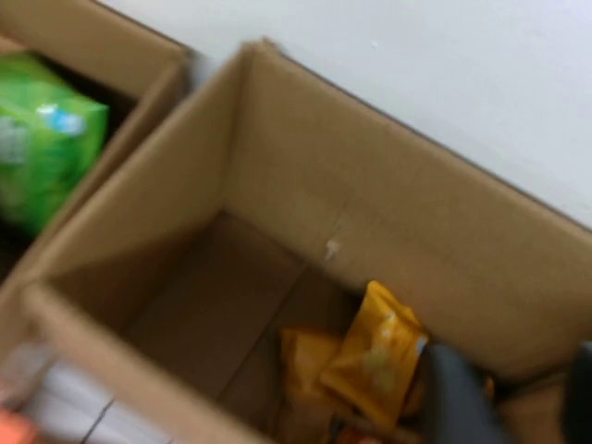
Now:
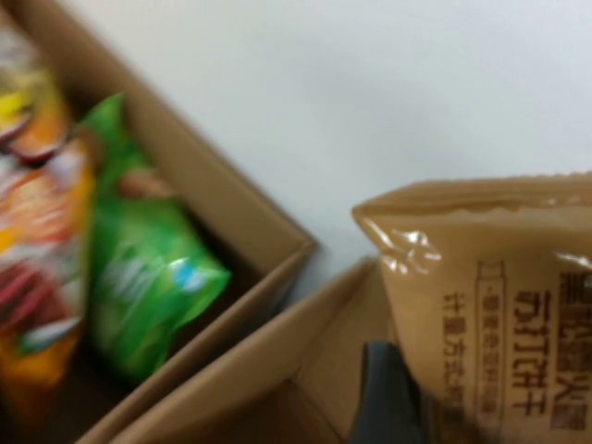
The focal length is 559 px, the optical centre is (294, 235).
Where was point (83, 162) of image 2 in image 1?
out of view
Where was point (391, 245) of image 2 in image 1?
moved
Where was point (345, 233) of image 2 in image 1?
[213, 32]
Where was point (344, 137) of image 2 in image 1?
out of view
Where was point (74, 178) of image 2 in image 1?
out of view
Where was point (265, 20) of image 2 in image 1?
out of view
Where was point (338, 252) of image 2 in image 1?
[213, 57]
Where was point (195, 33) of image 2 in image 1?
out of view
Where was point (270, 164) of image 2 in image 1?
out of view
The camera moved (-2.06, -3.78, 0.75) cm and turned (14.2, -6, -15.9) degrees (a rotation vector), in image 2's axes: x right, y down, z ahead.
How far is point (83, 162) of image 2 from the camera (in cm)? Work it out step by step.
In image 1: out of view, so can't triangulate
Estimated depth ≈ 34.1 cm
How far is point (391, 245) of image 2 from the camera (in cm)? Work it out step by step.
In image 1: it moved, so can't triangulate
Estimated depth ≈ 11.1 cm
